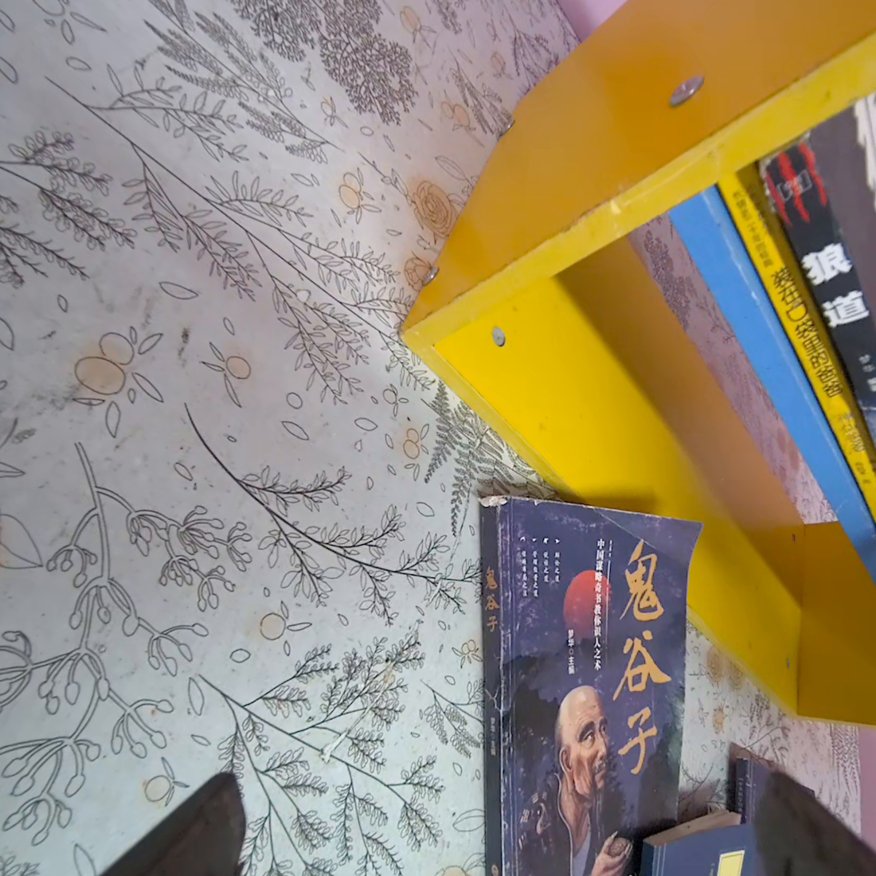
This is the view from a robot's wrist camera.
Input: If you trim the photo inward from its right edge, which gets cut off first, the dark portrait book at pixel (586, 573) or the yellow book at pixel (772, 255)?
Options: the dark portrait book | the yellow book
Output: the yellow book
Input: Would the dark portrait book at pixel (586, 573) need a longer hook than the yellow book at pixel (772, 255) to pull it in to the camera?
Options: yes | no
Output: yes
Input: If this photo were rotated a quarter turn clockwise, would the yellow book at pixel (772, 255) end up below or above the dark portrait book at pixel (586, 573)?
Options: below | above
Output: below
